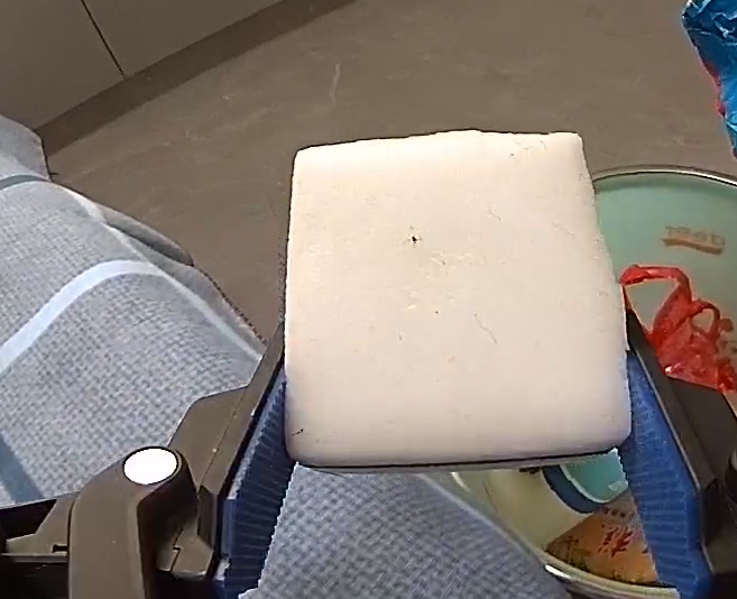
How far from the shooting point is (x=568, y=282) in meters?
0.107

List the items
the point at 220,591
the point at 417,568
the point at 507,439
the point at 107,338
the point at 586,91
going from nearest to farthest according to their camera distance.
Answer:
the point at 220,591 < the point at 507,439 < the point at 417,568 < the point at 107,338 < the point at 586,91

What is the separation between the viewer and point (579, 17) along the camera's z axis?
1001mm

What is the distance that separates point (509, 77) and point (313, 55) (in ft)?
1.131

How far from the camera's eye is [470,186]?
0.379ft

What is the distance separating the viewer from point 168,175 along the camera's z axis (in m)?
1.040

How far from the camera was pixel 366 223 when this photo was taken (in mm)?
115

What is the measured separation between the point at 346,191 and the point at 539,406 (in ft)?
0.159

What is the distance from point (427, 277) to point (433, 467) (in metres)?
0.030

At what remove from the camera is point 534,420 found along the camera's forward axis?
10.0 centimetres

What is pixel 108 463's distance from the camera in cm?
20.6

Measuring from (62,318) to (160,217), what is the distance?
788 millimetres

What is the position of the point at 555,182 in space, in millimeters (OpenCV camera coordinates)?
(32, -20, 115)

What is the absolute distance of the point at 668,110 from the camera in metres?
0.859

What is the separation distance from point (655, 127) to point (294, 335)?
0.870 m

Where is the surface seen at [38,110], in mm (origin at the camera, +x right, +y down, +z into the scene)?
(-567, -291, 1051)

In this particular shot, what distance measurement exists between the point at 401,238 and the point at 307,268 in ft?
0.053

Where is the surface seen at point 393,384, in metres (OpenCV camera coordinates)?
(0.004, 0.013, 0.104)

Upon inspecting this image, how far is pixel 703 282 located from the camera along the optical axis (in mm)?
375

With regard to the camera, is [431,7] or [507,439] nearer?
[507,439]

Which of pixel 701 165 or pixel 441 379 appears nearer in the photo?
pixel 441 379

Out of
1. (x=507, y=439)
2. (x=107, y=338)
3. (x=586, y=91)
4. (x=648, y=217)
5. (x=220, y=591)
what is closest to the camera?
(x=220, y=591)

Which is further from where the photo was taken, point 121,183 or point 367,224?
point 121,183
